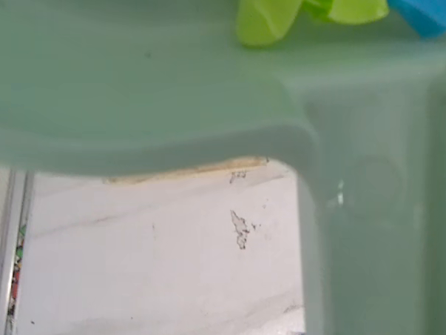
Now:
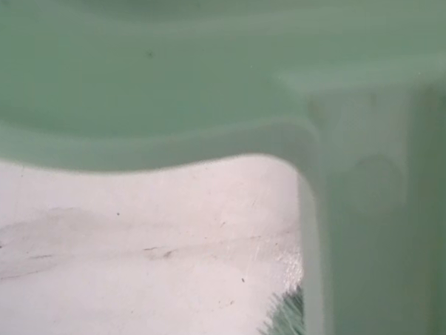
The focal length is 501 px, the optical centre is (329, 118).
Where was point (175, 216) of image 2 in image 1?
[172, 314]
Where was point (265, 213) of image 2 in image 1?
[234, 303]
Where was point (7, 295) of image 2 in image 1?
out of view
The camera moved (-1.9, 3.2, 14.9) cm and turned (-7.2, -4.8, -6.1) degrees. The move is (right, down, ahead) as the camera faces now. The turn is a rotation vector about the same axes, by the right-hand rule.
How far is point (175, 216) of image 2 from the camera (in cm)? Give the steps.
In image 1: (172, 314)
Lens distortion: small, but non-square pixels can throw off triangulation
Depth ~ 27.0 cm
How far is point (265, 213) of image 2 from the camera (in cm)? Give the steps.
In image 1: (234, 303)
Lens distortion: small, but non-square pixels can throw off triangulation
Depth ~ 25.9 cm
